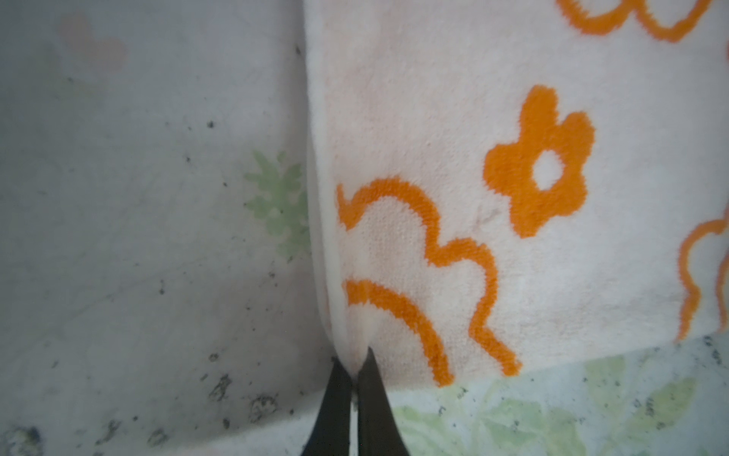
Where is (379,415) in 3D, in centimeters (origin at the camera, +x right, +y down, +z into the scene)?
(0.6, 4.6, 6.4)

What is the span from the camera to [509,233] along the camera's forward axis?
91 mm

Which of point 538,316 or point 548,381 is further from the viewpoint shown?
point 548,381

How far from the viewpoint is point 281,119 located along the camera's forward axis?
3.27 inches

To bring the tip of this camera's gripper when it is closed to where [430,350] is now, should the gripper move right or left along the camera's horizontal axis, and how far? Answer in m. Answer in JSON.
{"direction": "right", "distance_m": 0.030}

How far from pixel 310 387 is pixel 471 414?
0.075m

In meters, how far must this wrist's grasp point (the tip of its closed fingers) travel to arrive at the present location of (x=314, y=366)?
0.015

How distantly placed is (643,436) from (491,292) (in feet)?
0.482

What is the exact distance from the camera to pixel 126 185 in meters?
0.076

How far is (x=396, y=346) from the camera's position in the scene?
0.319 feet

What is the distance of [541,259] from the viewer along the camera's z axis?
9.5cm

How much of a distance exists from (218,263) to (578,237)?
0.129 m

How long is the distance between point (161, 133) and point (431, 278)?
0.098m

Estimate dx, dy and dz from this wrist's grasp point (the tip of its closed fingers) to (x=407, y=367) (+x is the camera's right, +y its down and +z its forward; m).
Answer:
(0.021, 0.003, 0.005)

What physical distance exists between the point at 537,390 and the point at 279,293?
0.128 m

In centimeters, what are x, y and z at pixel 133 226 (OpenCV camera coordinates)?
(-6.7, 0.2, 7.8)

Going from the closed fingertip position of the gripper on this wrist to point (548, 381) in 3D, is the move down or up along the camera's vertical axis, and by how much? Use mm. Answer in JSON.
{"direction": "down", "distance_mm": 21}

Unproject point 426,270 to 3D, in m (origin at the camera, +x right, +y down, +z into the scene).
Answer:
(0.026, 0.017, 0.093)

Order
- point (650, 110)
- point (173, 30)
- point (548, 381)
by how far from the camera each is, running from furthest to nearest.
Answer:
1. point (548, 381)
2. point (650, 110)
3. point (173, 30)

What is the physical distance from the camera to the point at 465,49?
0.080 metres

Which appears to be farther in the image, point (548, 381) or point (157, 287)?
point (548, 381)

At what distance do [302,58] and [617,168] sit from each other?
0.389ft

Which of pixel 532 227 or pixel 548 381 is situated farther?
pixel 548 381

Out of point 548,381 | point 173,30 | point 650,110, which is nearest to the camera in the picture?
point 173,30

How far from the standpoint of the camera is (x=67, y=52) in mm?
70

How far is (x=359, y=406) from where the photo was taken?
70mm

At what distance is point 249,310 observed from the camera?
0.289ft
